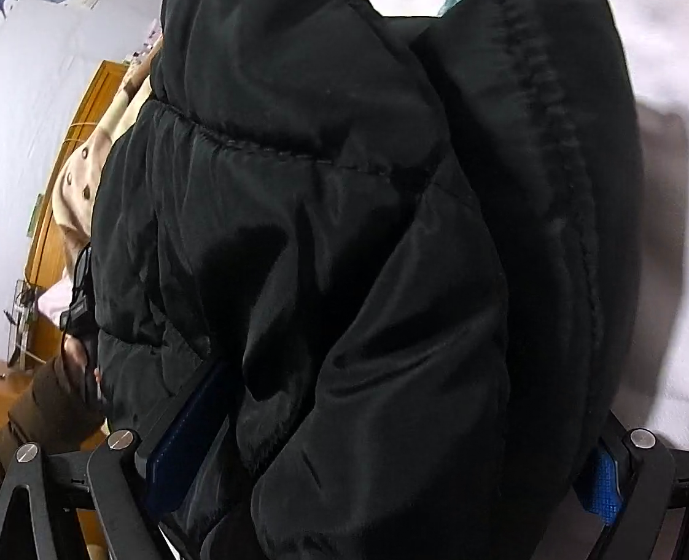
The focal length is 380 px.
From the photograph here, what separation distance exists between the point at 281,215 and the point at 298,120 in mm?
18

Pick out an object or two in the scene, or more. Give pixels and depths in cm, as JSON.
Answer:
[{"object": "black padded jacket", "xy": [355, 237], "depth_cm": 6.3}]

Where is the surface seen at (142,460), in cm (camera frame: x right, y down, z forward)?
(-4.5, 4.0, 6.8)

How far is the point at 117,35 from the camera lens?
1.453 meters

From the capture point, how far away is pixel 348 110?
61mm

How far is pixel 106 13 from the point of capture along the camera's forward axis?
1.389m

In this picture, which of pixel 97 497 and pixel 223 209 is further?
pixel 223 209

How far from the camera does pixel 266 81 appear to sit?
0.067 metres

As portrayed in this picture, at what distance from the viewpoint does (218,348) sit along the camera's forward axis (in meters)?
0.107

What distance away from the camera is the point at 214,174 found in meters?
0.081

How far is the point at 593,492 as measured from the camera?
0.207ft

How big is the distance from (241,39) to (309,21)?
0.050 ft

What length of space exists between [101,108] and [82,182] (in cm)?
83.9

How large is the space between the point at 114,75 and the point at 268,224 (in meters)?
2.006

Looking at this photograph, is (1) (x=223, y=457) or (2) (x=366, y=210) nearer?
(2) (x=366, y=210)

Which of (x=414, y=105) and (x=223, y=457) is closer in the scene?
(x=414, y=105)

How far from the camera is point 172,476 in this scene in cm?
7.5

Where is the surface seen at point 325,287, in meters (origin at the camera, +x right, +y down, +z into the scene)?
(-0.003, 0.001, 0.069)
